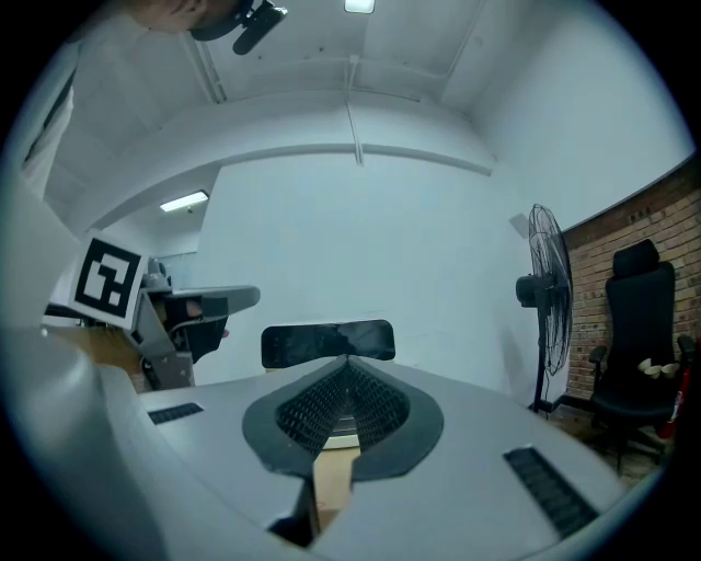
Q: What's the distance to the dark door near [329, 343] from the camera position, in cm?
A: 28cm
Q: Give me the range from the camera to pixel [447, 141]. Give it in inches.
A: 40in
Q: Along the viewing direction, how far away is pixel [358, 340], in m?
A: 0.29m
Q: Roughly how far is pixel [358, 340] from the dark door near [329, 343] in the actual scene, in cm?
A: 5cm
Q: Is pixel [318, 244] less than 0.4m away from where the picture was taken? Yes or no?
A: no
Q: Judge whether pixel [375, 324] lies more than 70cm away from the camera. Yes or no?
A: no
